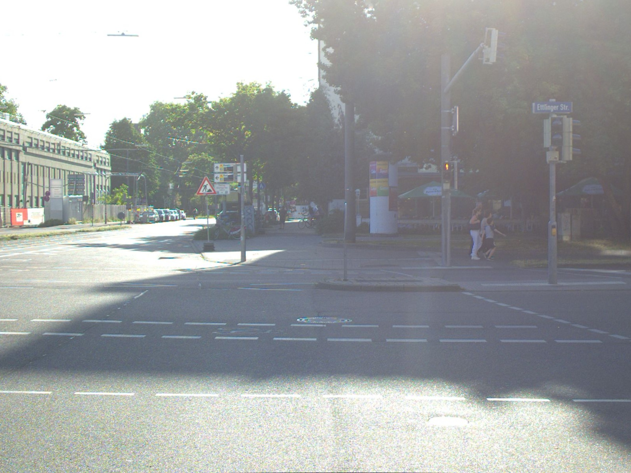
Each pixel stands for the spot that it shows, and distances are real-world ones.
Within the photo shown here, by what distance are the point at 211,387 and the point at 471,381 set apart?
2511 millimetres

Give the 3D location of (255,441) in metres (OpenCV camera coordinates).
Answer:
(-0.41, 1.39, 9.21)

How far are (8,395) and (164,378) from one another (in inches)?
71.5

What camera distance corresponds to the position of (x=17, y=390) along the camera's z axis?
11.6 m

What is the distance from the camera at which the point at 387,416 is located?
10494 mm

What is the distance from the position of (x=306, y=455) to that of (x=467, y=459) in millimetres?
1065

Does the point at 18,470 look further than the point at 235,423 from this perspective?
No

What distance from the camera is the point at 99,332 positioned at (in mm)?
16971

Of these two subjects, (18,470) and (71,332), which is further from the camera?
(71,332)

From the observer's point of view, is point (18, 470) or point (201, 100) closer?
point (18, 470)

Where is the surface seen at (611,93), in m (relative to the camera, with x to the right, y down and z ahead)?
(9.39, -4.52, 42.72)

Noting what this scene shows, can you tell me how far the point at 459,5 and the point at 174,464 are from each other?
3948 cm

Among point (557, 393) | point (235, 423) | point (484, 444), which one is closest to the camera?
point (484, 444)

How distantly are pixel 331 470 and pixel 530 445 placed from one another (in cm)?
171

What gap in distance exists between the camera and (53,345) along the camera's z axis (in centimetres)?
1528

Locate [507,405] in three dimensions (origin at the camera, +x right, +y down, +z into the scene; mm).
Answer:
(1610, 1402, 11293)

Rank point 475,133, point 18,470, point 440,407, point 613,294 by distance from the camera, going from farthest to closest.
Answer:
point 475,133, point 613,294, point 440,407, point 18,470

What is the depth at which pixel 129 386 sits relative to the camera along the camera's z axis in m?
12.1

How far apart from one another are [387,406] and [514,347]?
5173 millimetres

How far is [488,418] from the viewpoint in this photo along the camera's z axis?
1058 cm

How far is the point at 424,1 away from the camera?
156 ft

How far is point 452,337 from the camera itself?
663 inches

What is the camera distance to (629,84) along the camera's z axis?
4280 centimetres
